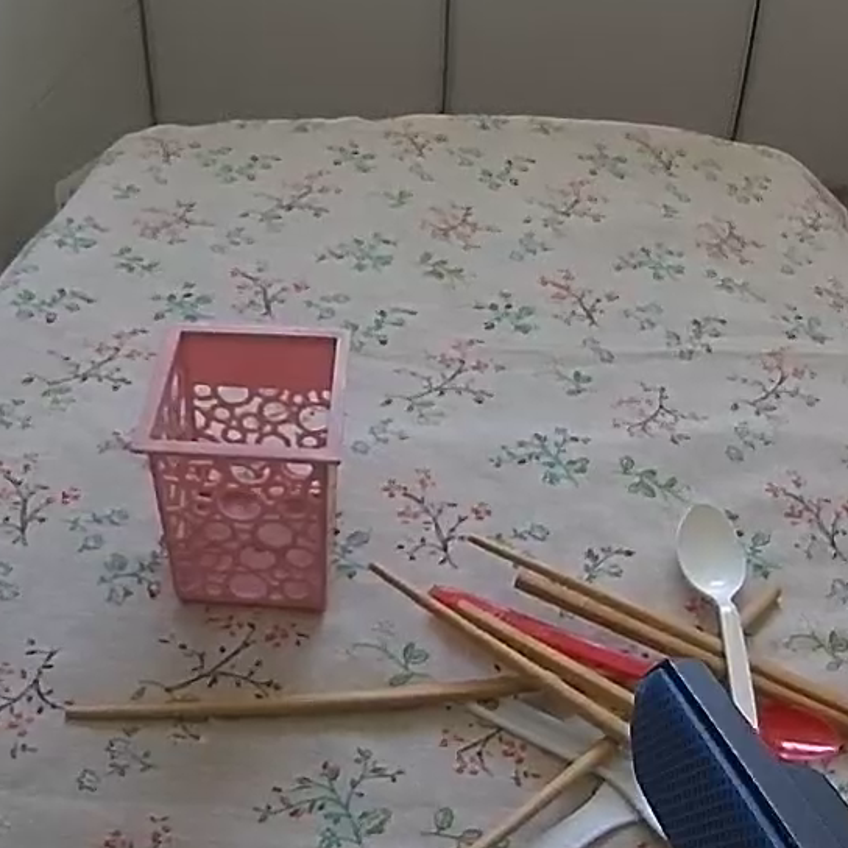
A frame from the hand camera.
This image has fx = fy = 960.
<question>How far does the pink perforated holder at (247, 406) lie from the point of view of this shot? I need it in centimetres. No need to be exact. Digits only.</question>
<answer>43</answer>
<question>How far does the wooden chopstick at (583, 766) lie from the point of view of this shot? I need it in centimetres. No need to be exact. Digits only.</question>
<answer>34</answer>
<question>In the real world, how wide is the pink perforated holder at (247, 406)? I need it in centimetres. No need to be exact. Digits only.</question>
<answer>7</answer>
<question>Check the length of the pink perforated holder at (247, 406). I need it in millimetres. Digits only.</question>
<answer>122</answer>
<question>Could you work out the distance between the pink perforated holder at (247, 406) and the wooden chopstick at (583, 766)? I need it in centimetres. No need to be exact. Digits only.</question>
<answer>21</answer>
